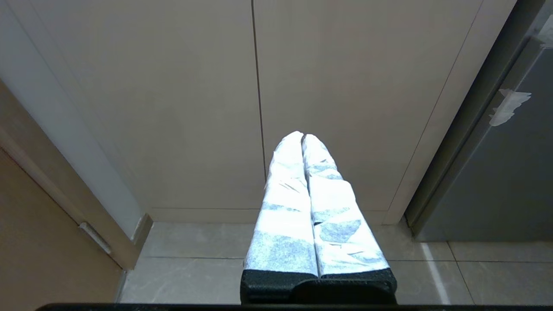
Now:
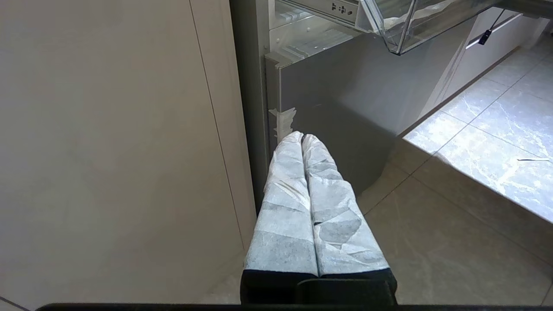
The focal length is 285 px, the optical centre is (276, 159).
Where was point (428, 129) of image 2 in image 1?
out of view
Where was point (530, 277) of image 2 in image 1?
out of view
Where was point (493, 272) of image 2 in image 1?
out of view
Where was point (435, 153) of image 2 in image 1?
out of view
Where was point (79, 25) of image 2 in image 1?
out of view
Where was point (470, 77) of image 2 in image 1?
out of view
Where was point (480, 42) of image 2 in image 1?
out of view
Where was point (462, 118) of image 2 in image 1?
out of view
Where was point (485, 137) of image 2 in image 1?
out of view
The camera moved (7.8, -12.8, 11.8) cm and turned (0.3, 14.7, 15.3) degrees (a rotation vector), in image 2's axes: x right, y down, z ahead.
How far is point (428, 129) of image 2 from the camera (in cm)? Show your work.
Same point in image 1: out of view, so can't triangulate
Depth by eye ≈ 155.0 cm
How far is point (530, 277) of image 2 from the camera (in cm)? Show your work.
Same point in image 1: out of view, so can't triangulate
Depth by eye ≈ 102.5 cm
